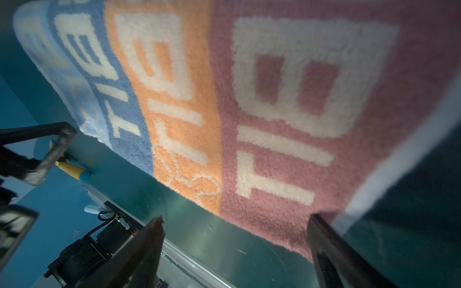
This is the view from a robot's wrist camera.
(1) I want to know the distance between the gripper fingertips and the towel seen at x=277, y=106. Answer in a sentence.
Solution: The Euclidean distance from the gripper fingertips to the towel is 7.0 centimetres.
